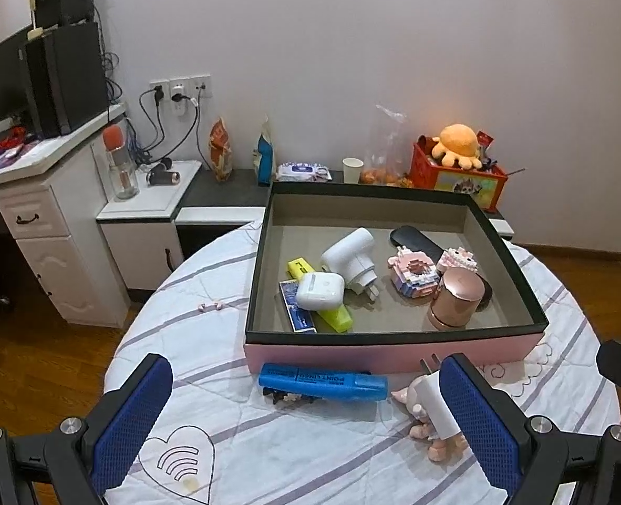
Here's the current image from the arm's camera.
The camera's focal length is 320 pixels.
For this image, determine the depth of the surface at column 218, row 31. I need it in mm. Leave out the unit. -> 909
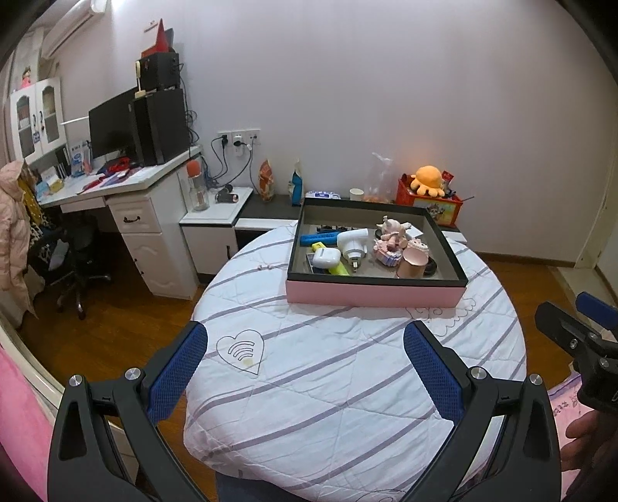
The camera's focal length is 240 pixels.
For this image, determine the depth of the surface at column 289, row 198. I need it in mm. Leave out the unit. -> 1307
